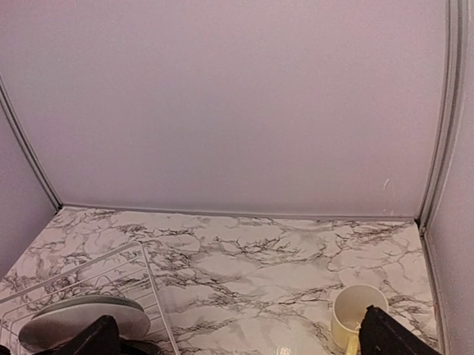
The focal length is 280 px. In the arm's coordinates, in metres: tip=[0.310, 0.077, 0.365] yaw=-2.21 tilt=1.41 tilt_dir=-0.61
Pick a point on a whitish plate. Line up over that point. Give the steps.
Whitish plate: pixel (82, 316)
Spot straight below the gripper: below the image
Offset right in the image ≈ -0.225 m
Offset up in the image ≈ 0.106 m
Image right, in the arm's axes = (cos(yaw), sin(yaw)) = (cos(-2.21), sin(-2.21)) = (-0.597, -0.803)
Image up, in the arm's axes = (-sin(yaw), cos(yaw)) = (0.803, -0.597)
Move = offset right · image right + offset up · image up = -0.225 · (-0.597, -0.803) + 0.106 · (0.803, -0.597) = (0.219, 0.117) m
Goal = tip + move = (0.310, 0.077) + (0.219, 0.117) = (0.529, 0.194) m
Distance to move = √(0.219² + 0.117²) = 0.248 m
Lined up before moving (within 0.02 m)? 0.248 ≥ 0.02, so no
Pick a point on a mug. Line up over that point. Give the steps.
Mug: pixel (357, 311)
Spot straight below the gripper: below the image
Offset right in the image ≈ 0.142 m
Offset up in the image ≈ 0.161 m
Image right, in the arm's axes = (cos(yaw), sin(yaw)) = (cos(-2.21), sin(-2.21)) = (-0.597, -0.803)
Image up, in the arm's axes = (-sin(yaw), cos(yaw)) = (0.803, -0.597)
Move = offset right · image right + offset up · image up = 0.142 · (-0.597, -0.803) + 0.161 · (0.803, -0.597) = (0.045, -0.210) m
Goal = tip + move = (0.310, 0.077) + (0.045, -0.210) = (0.355, -0.133) m
Distance to move = √(0.045² + (-0.210)²) = 0.215 m
Lined up before moving (within 0.02 m)? 0.215 ≥ 0.02, so no
